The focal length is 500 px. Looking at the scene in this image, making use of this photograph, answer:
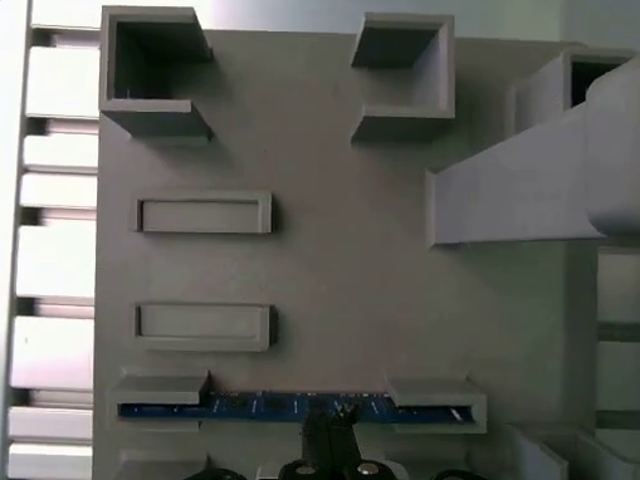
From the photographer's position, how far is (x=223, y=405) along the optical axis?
192 mm

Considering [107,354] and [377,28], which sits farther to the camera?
[107,354]

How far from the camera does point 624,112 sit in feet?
0.27

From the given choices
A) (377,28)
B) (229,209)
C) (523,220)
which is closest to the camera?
(523,220)

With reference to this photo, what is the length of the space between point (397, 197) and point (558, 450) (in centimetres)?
12.5

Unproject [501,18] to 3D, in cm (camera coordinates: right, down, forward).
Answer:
(8.1, -10.0, 22.6)

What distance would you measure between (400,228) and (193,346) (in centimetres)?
9.9

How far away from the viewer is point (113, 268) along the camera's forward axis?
0.679ft

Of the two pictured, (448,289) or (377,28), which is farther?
(448,289)

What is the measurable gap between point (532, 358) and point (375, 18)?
0.509ft

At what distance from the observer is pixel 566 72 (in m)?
0.18

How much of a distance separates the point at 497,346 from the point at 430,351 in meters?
0.03

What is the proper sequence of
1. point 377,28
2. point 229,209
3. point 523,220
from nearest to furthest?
point 523,220 → point 377,28 → point 229,209

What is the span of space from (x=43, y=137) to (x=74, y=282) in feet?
0.21

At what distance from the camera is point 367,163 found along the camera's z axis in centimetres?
21.5

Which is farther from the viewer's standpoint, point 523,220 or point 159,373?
point 159,373

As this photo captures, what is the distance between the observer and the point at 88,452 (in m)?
0.21

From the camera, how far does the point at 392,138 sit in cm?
21.2

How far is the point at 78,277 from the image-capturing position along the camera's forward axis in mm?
212

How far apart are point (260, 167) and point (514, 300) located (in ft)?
0.41

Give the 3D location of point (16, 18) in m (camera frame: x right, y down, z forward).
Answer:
(-0.134, -0.098, 0.212)

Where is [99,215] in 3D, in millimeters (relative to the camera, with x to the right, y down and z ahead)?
(-94, -10, 207)

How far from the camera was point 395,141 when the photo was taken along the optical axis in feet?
0.70
